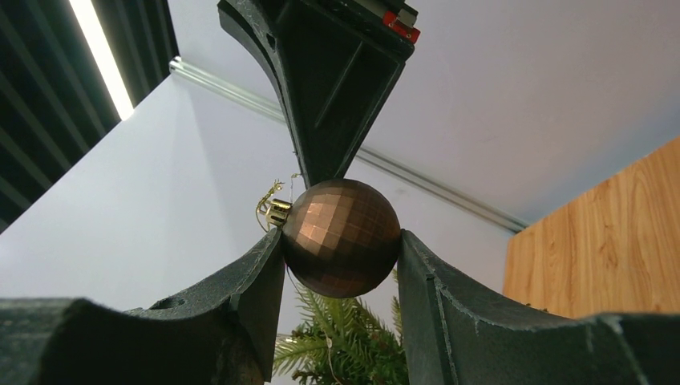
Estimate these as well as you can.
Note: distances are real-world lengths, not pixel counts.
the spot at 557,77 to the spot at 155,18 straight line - 2.540m.
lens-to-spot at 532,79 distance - 0.588m.
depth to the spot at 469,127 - 0.706m.
